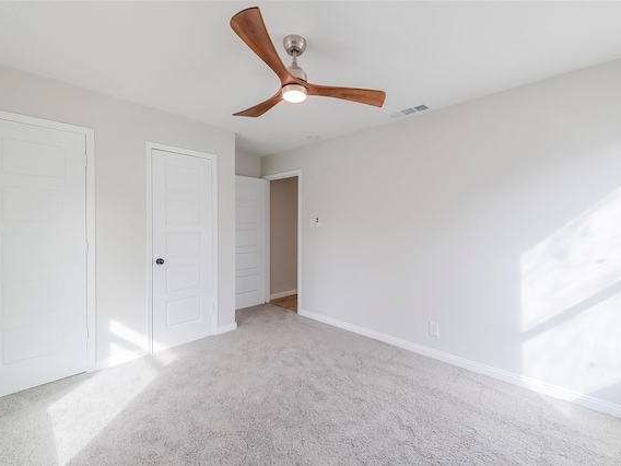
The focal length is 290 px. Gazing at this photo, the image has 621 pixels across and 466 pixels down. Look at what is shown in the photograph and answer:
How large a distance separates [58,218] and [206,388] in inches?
75.1

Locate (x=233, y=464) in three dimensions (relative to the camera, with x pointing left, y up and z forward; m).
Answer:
(0.43, -1.31, 1.66)

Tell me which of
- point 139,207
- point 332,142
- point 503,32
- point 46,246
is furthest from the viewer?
point 332,142

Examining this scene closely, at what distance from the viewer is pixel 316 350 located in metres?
3.13

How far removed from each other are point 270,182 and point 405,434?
4144 millimetres

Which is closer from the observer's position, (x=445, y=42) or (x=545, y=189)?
(x=445, y=42)

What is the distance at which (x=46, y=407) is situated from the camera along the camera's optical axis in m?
2.19

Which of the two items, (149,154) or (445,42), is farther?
(149,154)

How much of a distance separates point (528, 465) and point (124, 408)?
2.66m

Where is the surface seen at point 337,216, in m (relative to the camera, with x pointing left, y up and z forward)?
(-0.36, 0.23, 3.90)

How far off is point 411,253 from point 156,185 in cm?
280

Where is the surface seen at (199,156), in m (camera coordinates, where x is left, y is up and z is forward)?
(1.29, 0.88, 3.43)

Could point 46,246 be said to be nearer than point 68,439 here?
No

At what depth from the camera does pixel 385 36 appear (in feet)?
6.06

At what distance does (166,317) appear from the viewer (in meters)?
3.21

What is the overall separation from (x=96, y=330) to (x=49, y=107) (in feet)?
6.49

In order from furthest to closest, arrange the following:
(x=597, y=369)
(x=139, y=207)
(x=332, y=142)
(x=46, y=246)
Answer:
(x=332, y=142) > (x=139, y=207) > (x=46, y=246) > (x=597, y=369)

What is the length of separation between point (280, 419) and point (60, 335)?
206 cm

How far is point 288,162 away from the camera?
14.8ft

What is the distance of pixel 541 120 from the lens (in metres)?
2.32

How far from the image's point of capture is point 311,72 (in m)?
2.27

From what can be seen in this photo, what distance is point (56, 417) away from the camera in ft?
6.84

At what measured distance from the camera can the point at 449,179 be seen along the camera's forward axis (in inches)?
112
